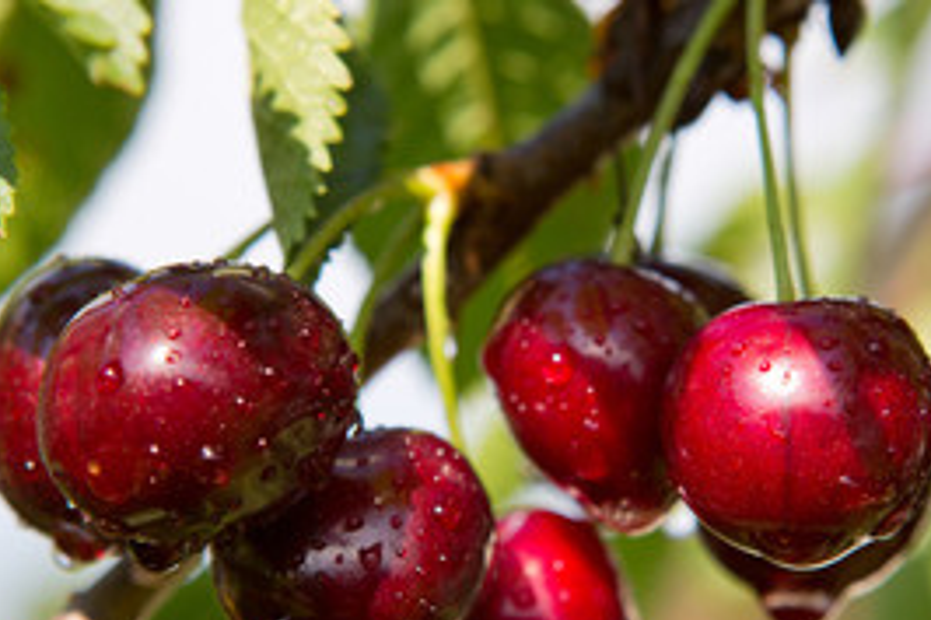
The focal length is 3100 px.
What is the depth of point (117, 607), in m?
0.270
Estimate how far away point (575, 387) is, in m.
0.261
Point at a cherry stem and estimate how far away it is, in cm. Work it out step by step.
Position in the image: (435, 281)
Opposite edges: (435, 166), (460, 450)
Span in pixels = √((460 - 435)² + (450 - 166)²) = 285 px
Physical span ≈ 2.5 cm
Depth = focal length × physical span / span in pixels = 3100 × 2.5 / 285 = 27.2 cm
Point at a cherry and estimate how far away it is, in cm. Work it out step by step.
Position in the image: (194, 404)
Opposite edges: (54, 474), (341, 331)
Span in pixels = √((341 - 54)² + (474 - 331)²) = 321 px
Physical span ≈ 2.4 cm
Depth = focal length × physical span / span in pixels = 3100 × 2.4 / 321 = 23.2 cm
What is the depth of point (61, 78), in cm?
33.9
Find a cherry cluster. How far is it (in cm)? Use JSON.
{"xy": [295, 499], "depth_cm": 24.3}
